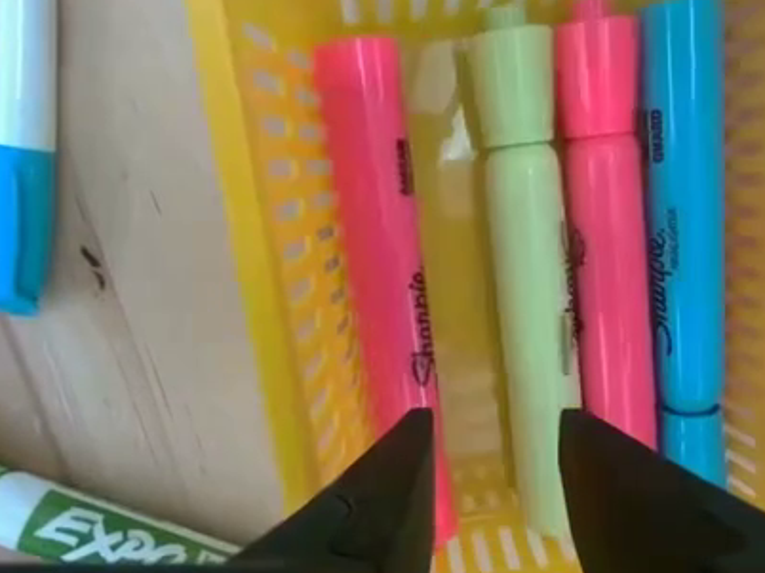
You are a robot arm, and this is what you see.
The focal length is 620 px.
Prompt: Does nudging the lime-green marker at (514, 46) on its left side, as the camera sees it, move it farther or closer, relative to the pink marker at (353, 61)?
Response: farther

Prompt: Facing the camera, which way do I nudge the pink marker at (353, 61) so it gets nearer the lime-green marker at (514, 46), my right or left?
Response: left

